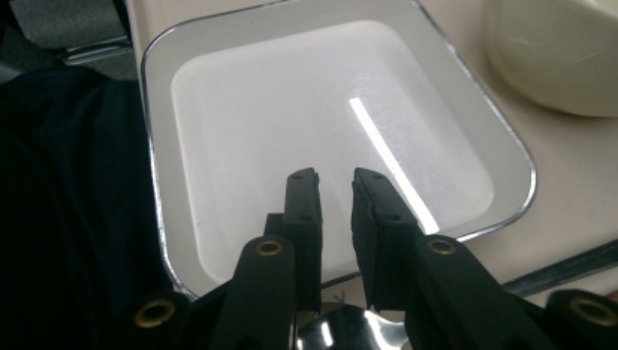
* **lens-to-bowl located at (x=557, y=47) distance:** 129 mm
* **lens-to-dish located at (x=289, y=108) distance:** 170 mm
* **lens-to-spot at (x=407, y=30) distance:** 197 mm
